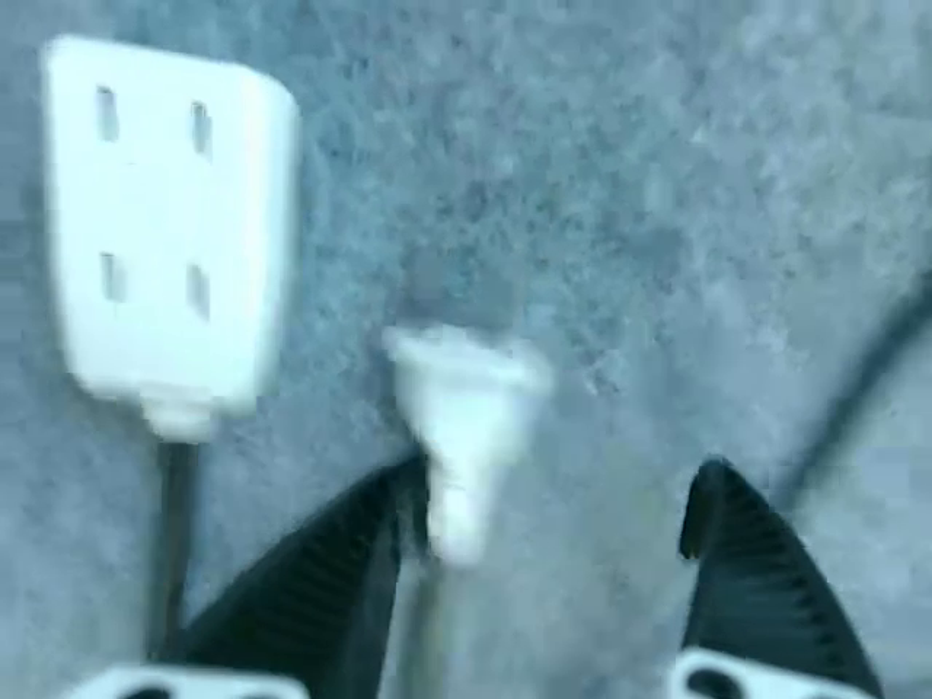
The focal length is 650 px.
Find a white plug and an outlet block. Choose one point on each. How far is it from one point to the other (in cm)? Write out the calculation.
White plug: pixel (463, 415), depth ≈ 10.9 cm
Outlet block: pixel (168, 235), depth ≈ 8.5 cm
Offset across the image ≈ 4.5 cm
Depth offset = 10.9 − 8.5 = 2.4 cm
Total distance = √(offset across the image² + depth offset²) = √(4.5² + 2.4²) = 5.1 cm
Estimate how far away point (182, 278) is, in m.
0.086
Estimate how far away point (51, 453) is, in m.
0.111
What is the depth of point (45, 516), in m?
0.113
